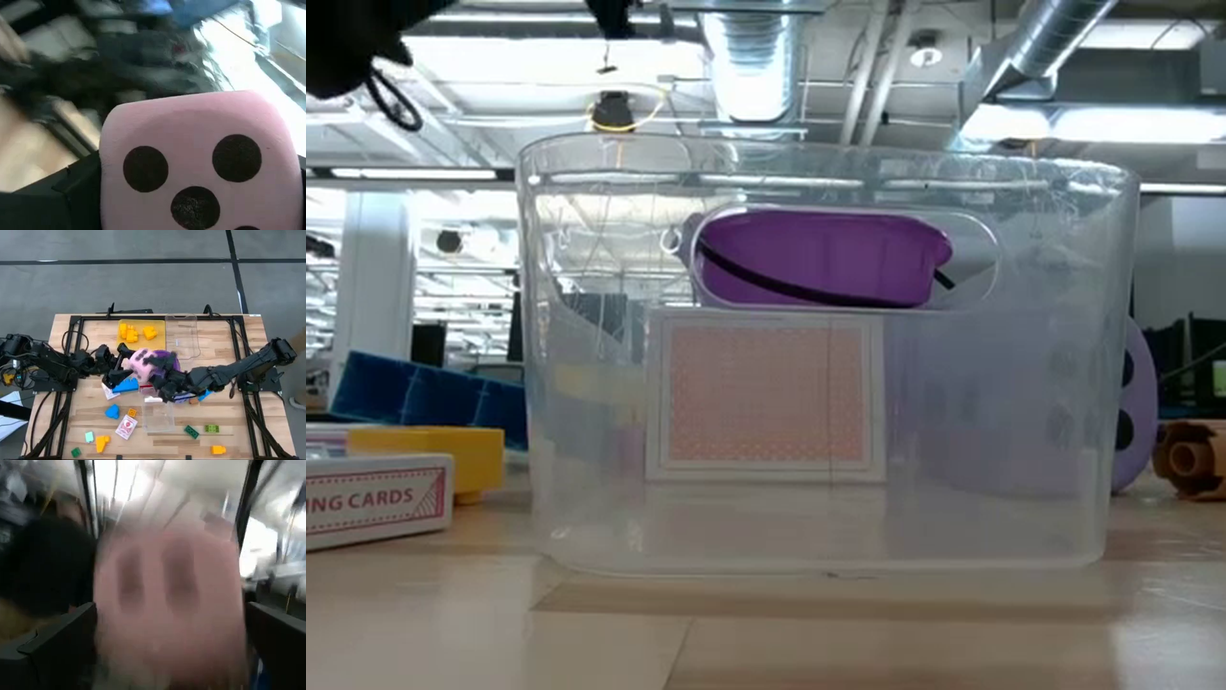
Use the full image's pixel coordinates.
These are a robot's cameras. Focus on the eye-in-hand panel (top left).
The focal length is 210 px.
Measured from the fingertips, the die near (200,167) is 0.034 metres away.
